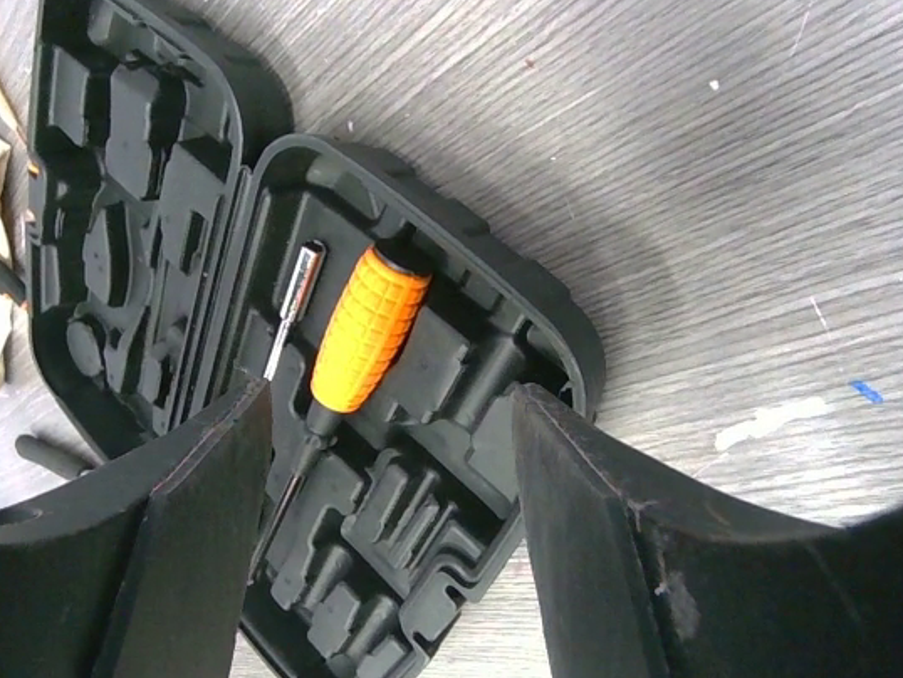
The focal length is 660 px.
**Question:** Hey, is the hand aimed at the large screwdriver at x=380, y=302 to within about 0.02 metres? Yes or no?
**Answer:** No

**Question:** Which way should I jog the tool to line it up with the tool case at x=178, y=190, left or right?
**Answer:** Left

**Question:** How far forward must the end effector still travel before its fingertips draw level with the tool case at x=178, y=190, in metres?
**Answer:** 0.134 metres

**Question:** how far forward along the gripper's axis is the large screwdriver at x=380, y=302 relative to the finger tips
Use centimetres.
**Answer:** 6.1 centimetres

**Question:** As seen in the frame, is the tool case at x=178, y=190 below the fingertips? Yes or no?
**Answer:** No

